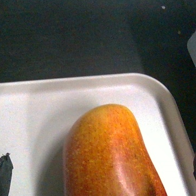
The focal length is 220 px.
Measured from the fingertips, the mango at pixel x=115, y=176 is 2 cm away.
